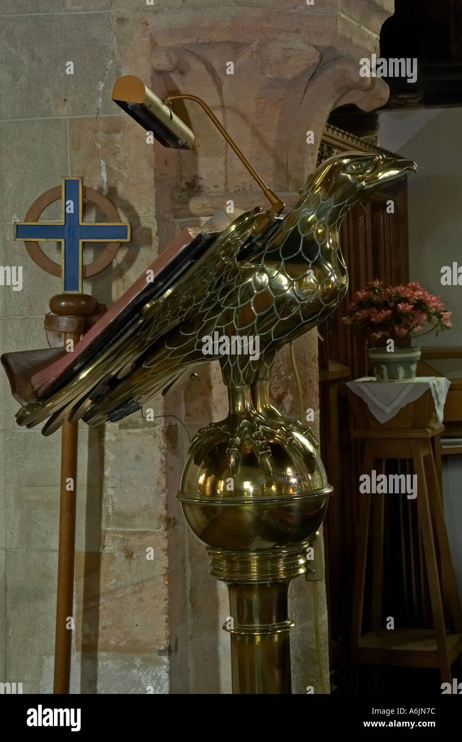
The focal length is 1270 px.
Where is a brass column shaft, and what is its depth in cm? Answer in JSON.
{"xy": [260, 645], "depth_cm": 195.9}
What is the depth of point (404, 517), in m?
4.358
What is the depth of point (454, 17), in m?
4.532
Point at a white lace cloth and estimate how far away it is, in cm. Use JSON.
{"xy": [399, 394], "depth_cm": 390.5}
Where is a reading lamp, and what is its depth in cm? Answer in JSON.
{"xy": [174, 125], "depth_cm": 208.2}
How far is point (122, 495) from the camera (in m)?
2.511
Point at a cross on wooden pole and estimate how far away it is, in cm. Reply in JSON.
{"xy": [70, 330], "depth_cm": 231.9}
